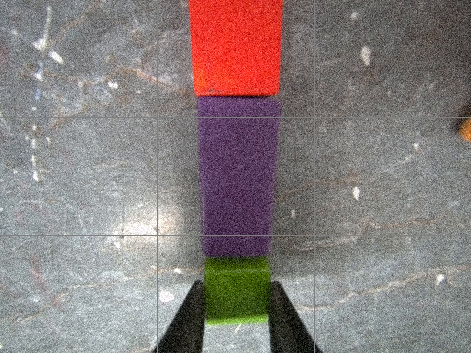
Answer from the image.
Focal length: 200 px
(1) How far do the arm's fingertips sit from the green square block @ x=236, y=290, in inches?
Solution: 0.4 inches
